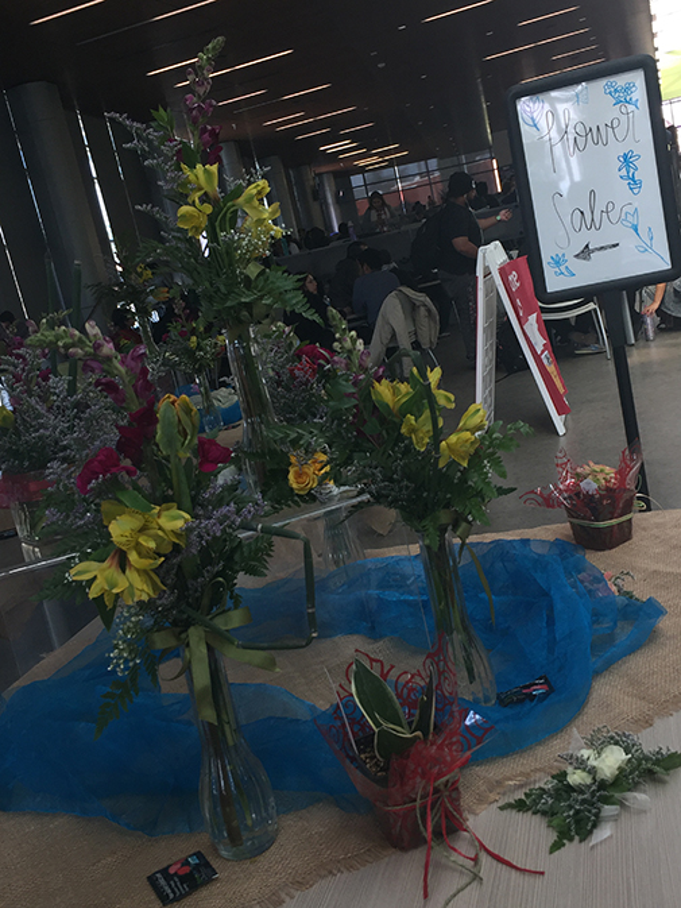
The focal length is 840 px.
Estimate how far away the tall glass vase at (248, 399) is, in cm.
167.3
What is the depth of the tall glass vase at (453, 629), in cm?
127.4
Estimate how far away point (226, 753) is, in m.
1.038
